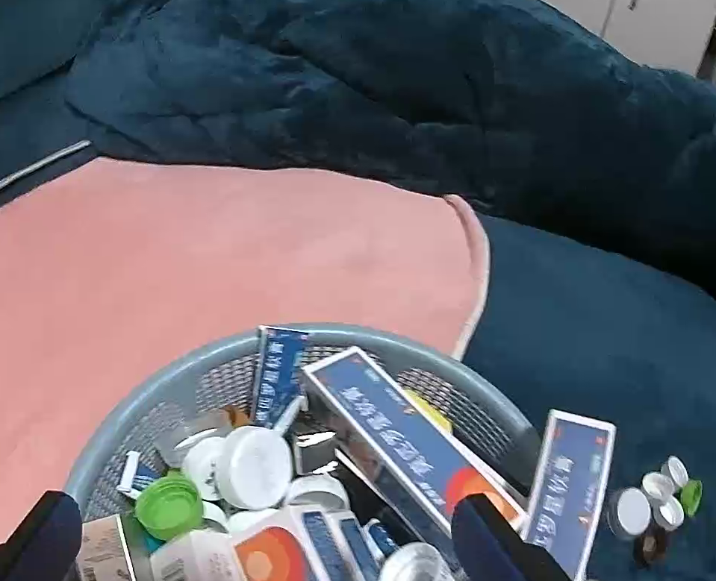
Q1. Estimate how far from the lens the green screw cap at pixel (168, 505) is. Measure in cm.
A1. approximately 17.4 cm

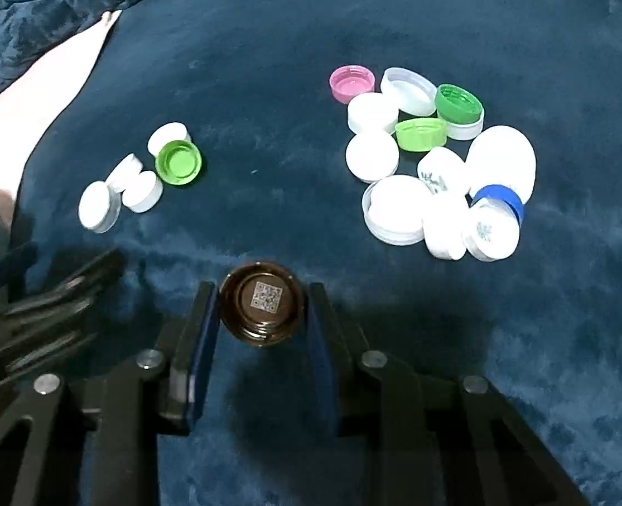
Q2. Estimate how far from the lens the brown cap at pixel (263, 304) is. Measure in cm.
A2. approximately 12.3 cm

